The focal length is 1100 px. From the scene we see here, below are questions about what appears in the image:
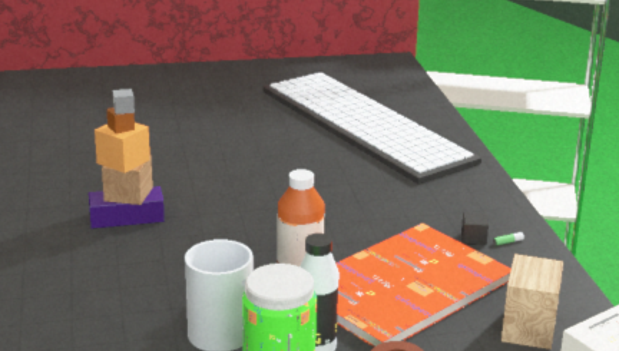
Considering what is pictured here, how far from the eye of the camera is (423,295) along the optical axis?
4.453 ft

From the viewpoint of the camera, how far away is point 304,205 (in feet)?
4.512

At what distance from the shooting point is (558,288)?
4.127 ft

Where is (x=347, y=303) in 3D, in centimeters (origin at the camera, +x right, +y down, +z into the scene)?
(4.7, 15.5, 134.2)

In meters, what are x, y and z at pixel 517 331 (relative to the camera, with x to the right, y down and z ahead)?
(0.246, 0.184, 1.285)

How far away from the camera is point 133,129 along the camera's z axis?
4.897 feet

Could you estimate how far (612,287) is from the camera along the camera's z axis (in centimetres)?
263.8

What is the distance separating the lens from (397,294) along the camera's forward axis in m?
1.360

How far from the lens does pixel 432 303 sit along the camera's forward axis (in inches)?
52.88

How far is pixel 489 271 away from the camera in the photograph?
4.626ft

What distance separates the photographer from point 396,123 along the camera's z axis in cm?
182.2
